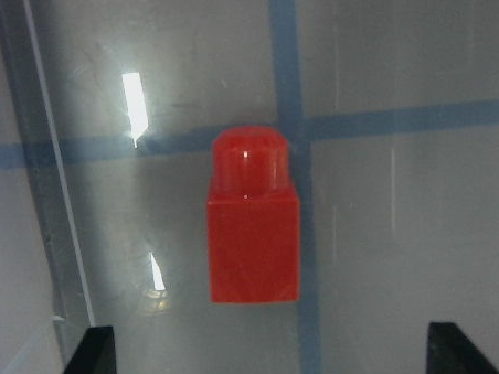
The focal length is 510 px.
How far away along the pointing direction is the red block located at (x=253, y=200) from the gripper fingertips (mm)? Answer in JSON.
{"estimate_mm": 14}
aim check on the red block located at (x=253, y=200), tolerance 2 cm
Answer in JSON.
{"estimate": false}
